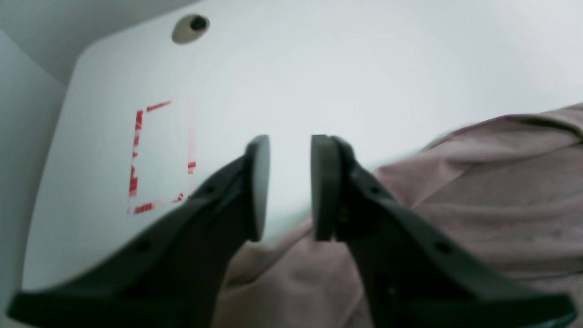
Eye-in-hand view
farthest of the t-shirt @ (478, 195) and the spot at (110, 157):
the spot at (110, 157)
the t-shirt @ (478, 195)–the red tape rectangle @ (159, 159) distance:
32.3 cm
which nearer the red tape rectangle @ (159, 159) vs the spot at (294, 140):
the spot at (294, 140)
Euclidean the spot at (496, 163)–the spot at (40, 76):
83.2 cm
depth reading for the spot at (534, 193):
18.1 cm
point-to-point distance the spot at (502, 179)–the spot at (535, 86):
10.0 cm
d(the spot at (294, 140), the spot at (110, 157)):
24.7 cm
